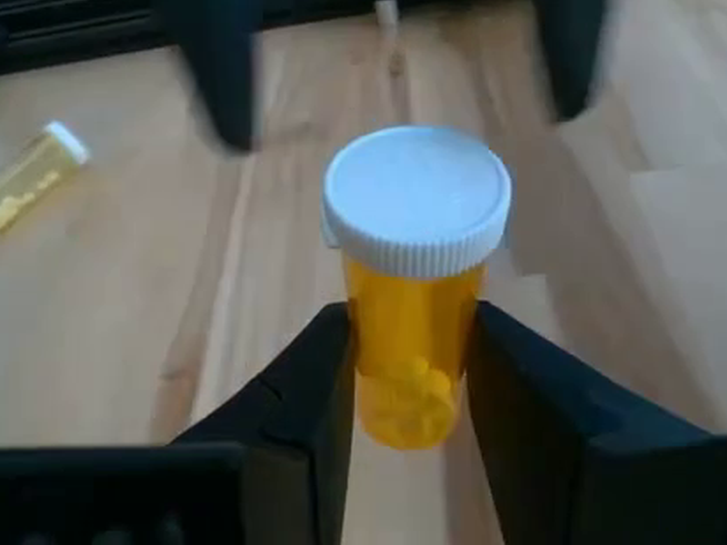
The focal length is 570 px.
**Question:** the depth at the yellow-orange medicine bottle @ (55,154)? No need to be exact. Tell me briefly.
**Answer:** The yellow-orange medicine bottle @ (55,154) has a depth from the camera of 12 in.

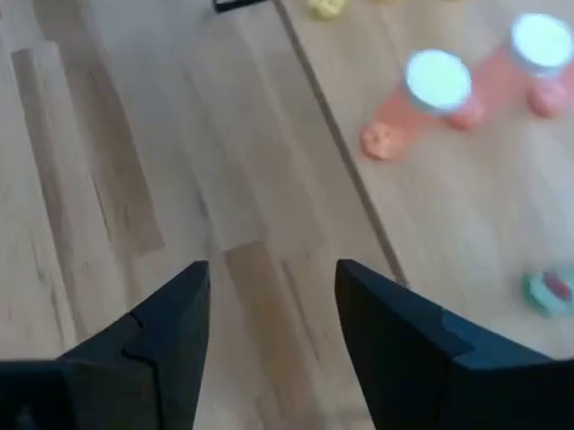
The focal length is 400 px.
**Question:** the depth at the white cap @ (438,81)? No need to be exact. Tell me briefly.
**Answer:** The white cap @ (438,81) has a depth from the camera of 6 in.

